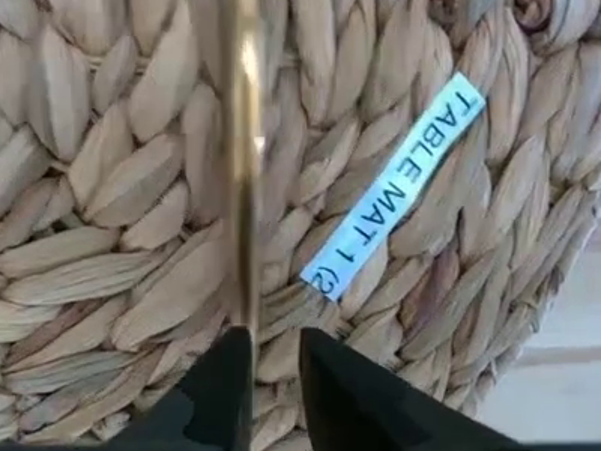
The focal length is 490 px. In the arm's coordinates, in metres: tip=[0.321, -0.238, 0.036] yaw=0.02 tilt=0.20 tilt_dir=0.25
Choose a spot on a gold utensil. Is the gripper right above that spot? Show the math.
Gold utensil: at (245, 158)
Where the gripper would land: (255, 306)
Offset right in the picture ~ -0.003 m
Offset up in the picture ~ 0.041 m
Picture right, in the arm's axes = (cos(yaw), sin(yaw)) = (cos(0.02), sin(0.02)) = (1.000, 0.020)
Picture up, in the arm's axes = (-sin(yaw), cos(yaw)) = (-0.020, 1.000)
Move = offset right * picture right + offset up * picture up = -0.003 * (1.000, 0.020) + 0.041 * (-0.020, 1.000) = (-0.004, 0.041) m
Target = tip + move = (0.321, -0.238) + (-0.004, 0.041) = (0.317, -0.197) m
Distance to move = sqrt((-0.004)**2 + 0.041**2) = 0.041 m
Lined up (within 0.02 m)? 0.041 >= 0.02, so no
